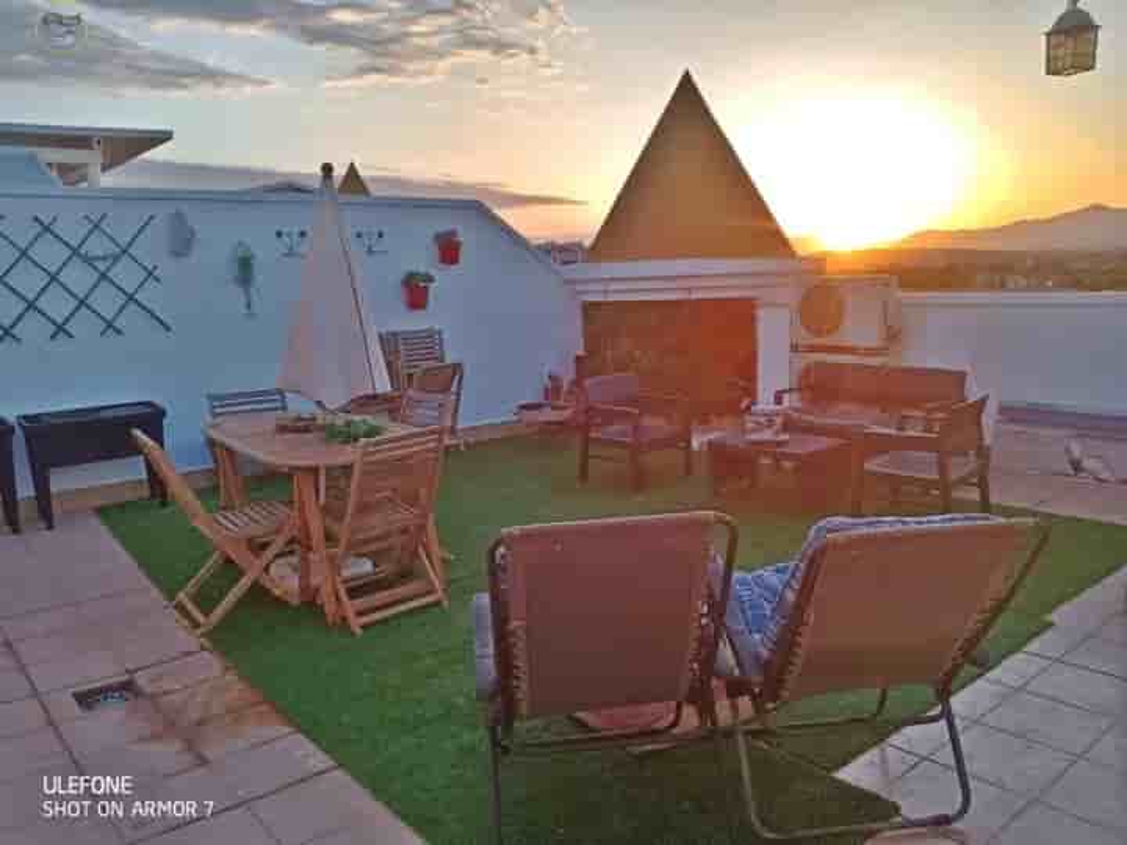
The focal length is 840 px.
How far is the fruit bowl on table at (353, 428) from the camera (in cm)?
428.5
